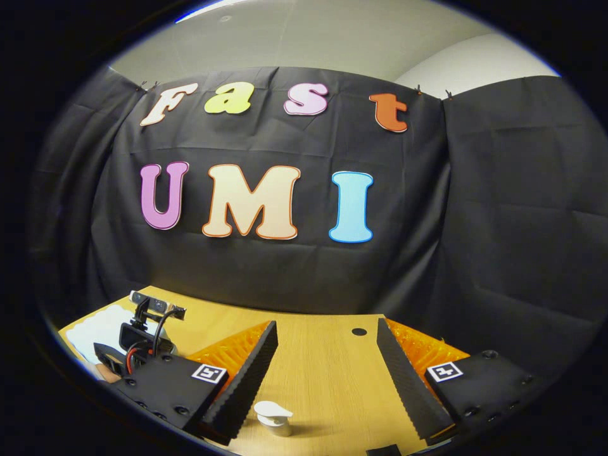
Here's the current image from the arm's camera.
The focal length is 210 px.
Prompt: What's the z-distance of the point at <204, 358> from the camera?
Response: 3.2 in

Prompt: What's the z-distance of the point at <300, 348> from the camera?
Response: 21.9 in

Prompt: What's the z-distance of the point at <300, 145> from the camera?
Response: 30.7 in

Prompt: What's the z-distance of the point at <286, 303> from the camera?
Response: 31.6 in

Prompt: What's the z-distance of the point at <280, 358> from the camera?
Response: 19.4 in

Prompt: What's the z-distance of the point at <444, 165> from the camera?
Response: 31.9 in

